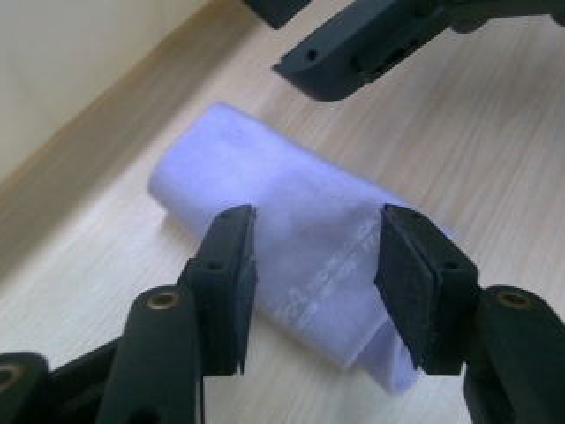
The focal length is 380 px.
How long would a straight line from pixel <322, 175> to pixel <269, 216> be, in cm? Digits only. 1.8
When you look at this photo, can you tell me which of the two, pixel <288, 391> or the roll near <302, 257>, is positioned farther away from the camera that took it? pixel <288, 391>
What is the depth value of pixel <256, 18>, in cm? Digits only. 18.0
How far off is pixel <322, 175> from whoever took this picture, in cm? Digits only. 10.0
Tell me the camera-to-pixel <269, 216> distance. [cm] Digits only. 9.7
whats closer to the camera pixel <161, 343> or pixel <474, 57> pixel <161, 343>
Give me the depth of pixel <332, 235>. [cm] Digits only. 9.8
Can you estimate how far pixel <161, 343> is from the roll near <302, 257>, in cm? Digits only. 4.9
